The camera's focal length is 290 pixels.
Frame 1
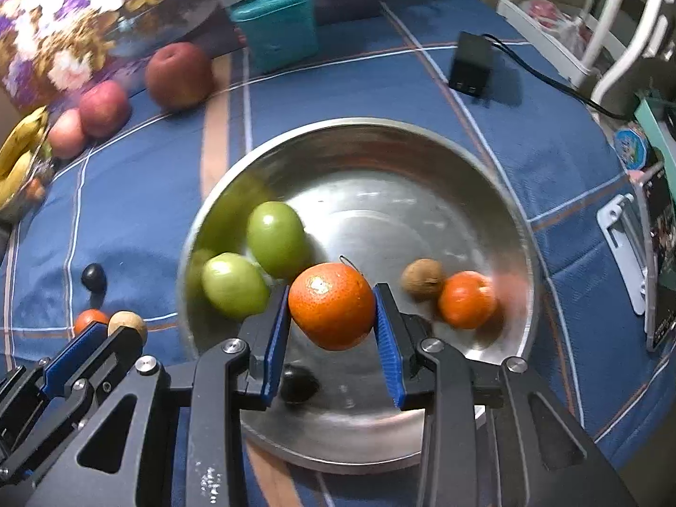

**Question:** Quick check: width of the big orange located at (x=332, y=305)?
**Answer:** 3.0 centimetres.

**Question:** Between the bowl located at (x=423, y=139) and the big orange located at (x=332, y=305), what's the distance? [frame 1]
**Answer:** 14.0 centimetres.

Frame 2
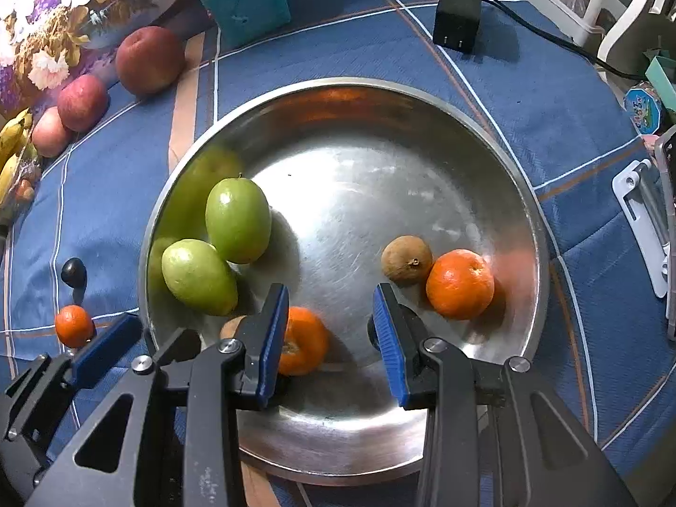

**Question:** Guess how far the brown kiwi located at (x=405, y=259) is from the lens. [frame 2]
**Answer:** 13.5 centimetres.

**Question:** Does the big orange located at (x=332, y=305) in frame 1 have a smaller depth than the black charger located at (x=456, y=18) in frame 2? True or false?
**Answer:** True.

